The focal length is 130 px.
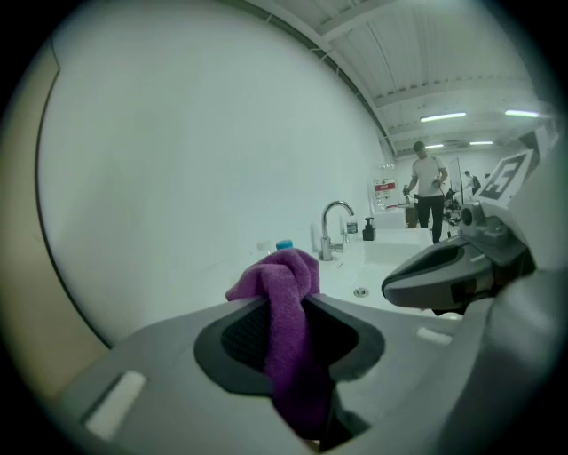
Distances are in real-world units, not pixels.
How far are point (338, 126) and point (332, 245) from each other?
964mm

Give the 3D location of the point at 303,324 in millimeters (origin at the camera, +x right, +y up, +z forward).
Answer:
(14, -73, 87)

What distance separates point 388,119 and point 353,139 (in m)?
2.873

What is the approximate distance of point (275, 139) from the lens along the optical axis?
48.3cm

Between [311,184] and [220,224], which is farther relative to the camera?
[311,184]

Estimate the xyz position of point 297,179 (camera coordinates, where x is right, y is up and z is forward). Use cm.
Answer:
(5.6, 21.0, 56.2)

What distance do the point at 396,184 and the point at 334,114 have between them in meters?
0.861

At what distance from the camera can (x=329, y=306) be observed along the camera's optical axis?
0.080 meters

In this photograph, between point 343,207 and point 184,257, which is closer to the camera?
point 184,257

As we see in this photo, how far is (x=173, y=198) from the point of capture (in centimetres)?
27.5

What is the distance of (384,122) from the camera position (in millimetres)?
2296

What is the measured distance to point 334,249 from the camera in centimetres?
56.8

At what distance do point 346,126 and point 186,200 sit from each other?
1380 mm

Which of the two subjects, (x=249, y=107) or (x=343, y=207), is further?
(x=343, y=207)

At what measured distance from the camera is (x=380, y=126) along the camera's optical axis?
2.508 meters

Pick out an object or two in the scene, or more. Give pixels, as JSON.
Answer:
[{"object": "person", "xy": [430, 187]}]

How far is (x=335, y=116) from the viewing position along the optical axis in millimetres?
858

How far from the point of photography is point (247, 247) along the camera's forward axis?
40.8 centimetres
